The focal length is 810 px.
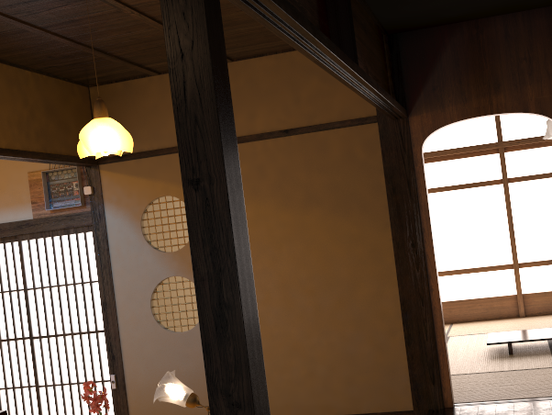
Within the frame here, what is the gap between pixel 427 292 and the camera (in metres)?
5.52

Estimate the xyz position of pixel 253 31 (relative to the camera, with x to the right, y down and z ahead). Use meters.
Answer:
(-0.14, -1.11, 5.16)

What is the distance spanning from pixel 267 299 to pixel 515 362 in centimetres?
237

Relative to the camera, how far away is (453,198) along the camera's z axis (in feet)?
44.8

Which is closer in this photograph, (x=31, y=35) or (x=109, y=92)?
(x=31, y=35)

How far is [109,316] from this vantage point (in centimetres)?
618

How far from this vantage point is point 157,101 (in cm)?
608

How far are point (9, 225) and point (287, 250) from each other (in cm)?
224

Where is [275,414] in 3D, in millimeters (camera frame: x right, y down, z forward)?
(-3, 1488, 5829)

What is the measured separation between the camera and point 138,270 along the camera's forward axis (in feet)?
20.1

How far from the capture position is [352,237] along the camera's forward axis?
5666 mm

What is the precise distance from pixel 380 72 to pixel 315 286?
1.58m

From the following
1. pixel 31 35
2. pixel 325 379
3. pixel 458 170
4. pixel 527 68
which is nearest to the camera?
pixel 31 35

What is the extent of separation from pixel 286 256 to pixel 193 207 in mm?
4003

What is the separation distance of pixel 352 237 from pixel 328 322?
628 mm

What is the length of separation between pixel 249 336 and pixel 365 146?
3948mm

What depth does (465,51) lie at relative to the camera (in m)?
5.45

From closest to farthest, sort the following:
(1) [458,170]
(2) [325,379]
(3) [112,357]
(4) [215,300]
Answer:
1. (4) [215,300]
2. (2) [325,379]
3. (3) [112,357]
4. (1) [458,170]

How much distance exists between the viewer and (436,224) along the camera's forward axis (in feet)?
44.9

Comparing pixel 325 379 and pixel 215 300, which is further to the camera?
pixel 325 379

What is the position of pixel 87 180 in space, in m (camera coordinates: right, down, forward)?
(-1.42, -0.20, 6.23)

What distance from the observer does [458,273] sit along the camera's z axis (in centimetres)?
959

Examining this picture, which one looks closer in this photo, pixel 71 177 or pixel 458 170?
pixel 71 177
